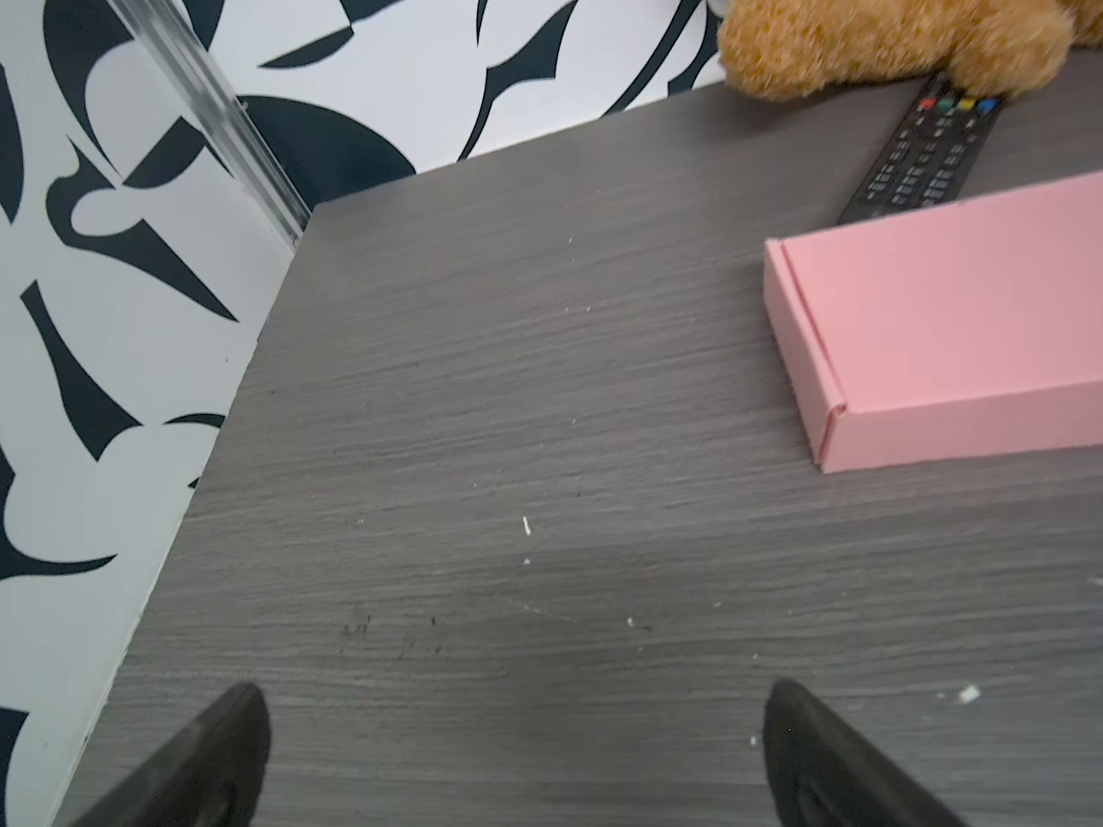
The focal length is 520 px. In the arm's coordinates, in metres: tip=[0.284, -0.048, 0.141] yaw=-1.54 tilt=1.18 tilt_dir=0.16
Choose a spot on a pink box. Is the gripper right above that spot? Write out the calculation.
Pink box: pixel (1010, 322)
Spot straight below the gripper: (614, 802)
Offset right in the picture ≈ 0.182 m
Offset up in the picture ≈ 0.136 m
Picture right, in the arm's axes = (cos(yaw), sin(yaw)) = (cos(-1.54), sin(-1.54)) = (0.031, -1.000)
Picture up, in the arm's axes = (-sin(yaw), cos(yaw)) = (1.000, 0.031)
Move = offset right × picture right + offset up × picture up = 0.182 × (0.031, -1.000) + 0.136 × (1.000, 0.031) = (0.142, -0.178) m
New position = tip + move = (0.284, -0.048) + (0.142, -0.178) = (0.426, -0.226) m
Distance to move = √(0.142² + (-0.178)²) = 0.228 m
Lined up (within 0.02 m)? 0.228 ≥ 0.02, so no
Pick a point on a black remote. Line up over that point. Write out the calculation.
Black remote: pixel (918, 171)
Spot straight below the gripper: (614, 802)
Offset right in the picture ≈ 0.210 m
Offset up in the picture ≈ 0.263 m
Picture right, in the arm's axes = (cos(yaw), sin(yaw)) = (cos(-1.54), sin(-1.54)) = (0.031, -1.000)
Picture up, in the arm's axes = (-sin(yaw), cos(yaw)) = (1.000, 0.031)
Move = offset right × picture right + offset up × picture up = 0.210 × (0.031, -1.000) + 0.263 × (1.000, 0.031) = (0.270, -0.202) m
New position = tip + move = (0.284, -0.048) + (0.270, -0.202) = (0.554, -0.250) m
Distance to move = √(0.270² + (-0.202)²) = 0.337 m
Lined up before the move (within 0.02 m)? 0.337 ≥ 0.02, so no
